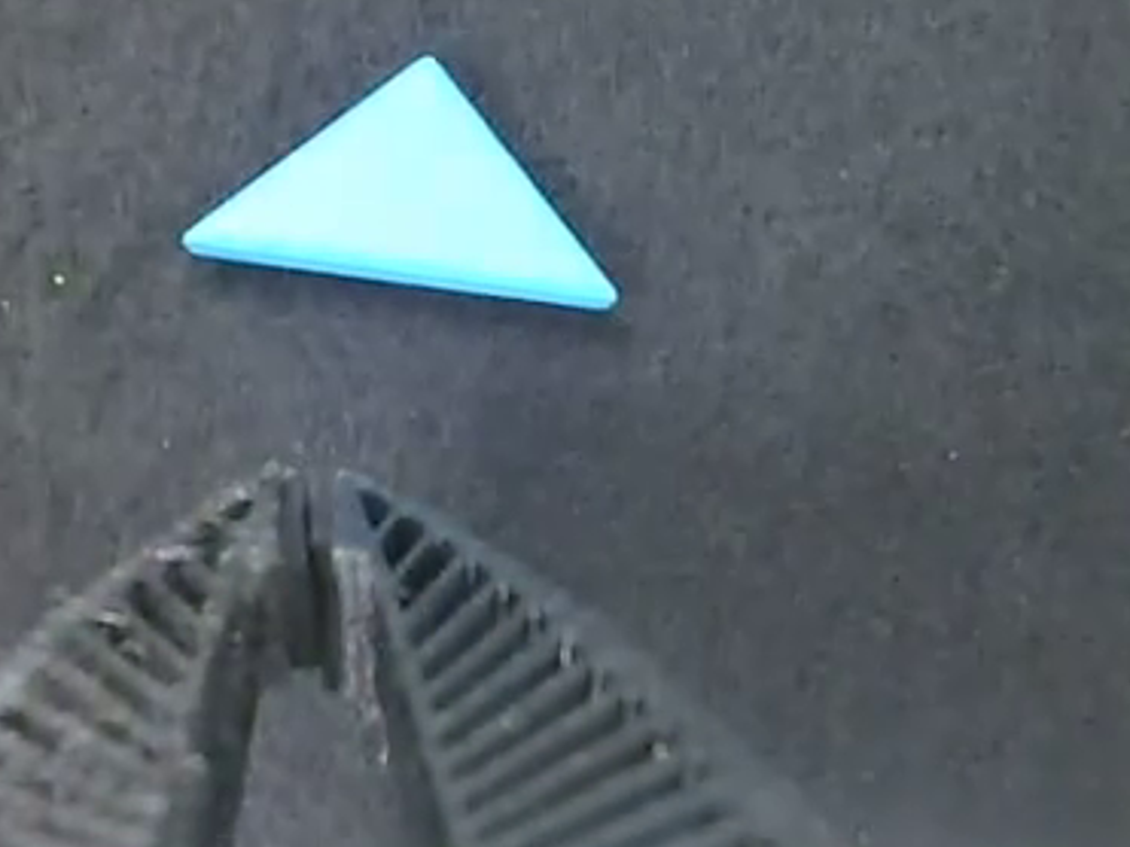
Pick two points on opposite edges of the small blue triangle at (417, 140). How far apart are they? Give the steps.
True size ≈ 2.5 cm
Edges: (398, 283), (428, 60)
Size in pixels = √((428 - 398)² + (283 - 60)²) = 225 px
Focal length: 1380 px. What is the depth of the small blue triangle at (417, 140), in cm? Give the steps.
Depth = focal length × true size / size in pixels = 1380 × 2.5 / 225 = 15.3 cm
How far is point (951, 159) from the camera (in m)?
0.16
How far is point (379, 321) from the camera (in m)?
0.16
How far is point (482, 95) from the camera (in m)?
0.16
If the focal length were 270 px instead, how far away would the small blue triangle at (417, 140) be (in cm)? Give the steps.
Depth = focal length × true size / size in pixels = 270 × 2.5 / 225 = 3.0 cm
